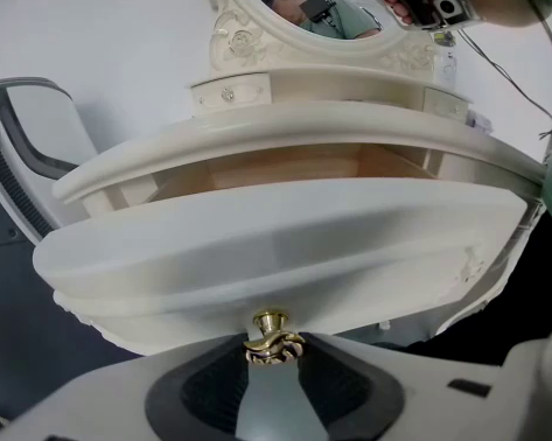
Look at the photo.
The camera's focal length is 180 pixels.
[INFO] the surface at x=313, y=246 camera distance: 0.09 meters
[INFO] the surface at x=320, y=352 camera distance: 0.08 meters
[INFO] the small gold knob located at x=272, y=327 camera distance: 0.09 meters
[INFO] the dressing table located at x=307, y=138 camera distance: 0.13 meters
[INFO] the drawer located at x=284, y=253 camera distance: 0.09 meters
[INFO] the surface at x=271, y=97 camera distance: 0.36 meters
